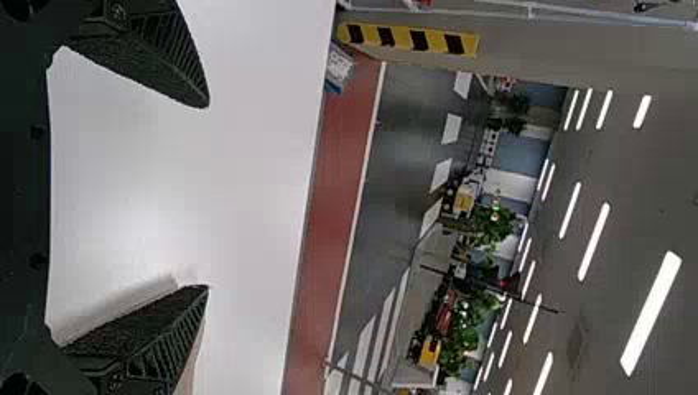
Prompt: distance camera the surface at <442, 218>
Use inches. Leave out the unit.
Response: 339.3

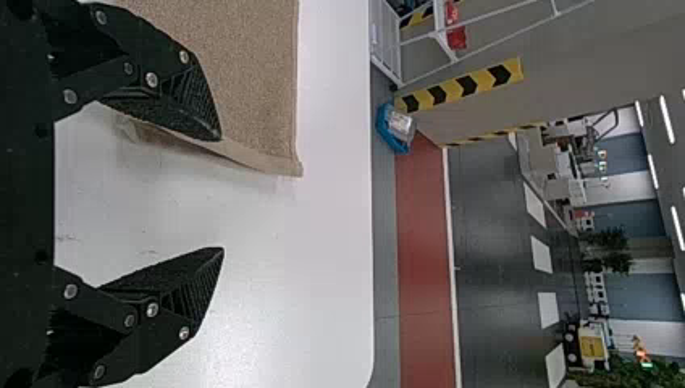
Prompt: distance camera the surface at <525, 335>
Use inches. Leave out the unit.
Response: 182.5

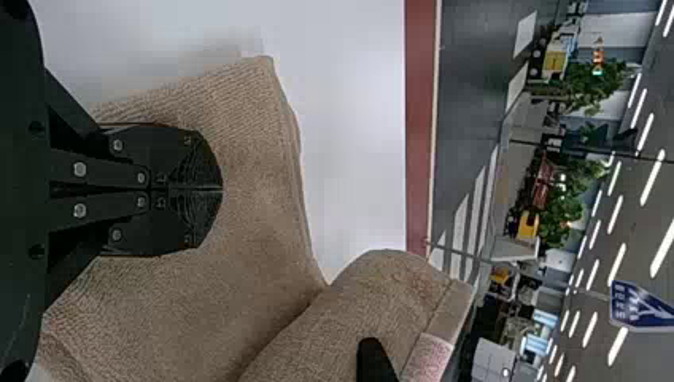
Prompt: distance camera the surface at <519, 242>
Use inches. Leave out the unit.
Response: 284.2

